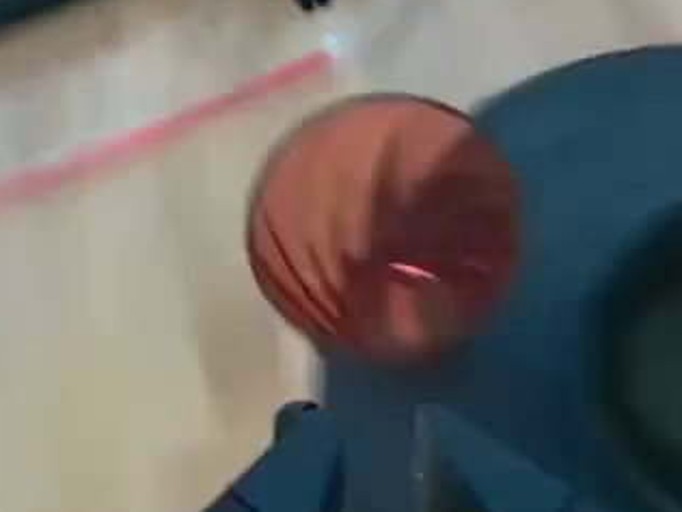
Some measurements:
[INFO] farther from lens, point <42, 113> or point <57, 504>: Point <42, 113>.
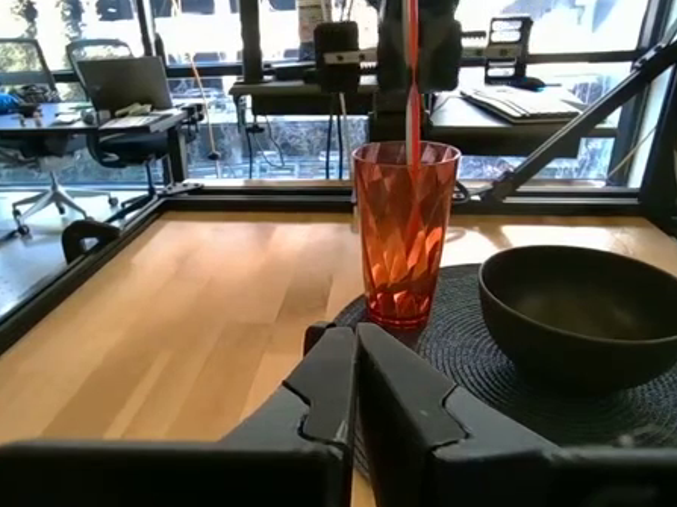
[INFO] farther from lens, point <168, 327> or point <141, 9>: Point <141, 9>.
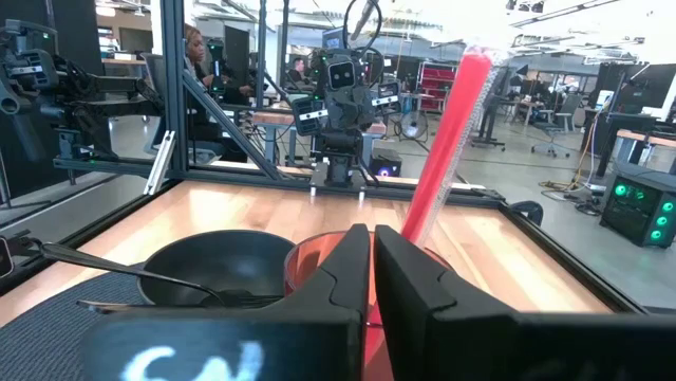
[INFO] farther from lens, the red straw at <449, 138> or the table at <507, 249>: The table.
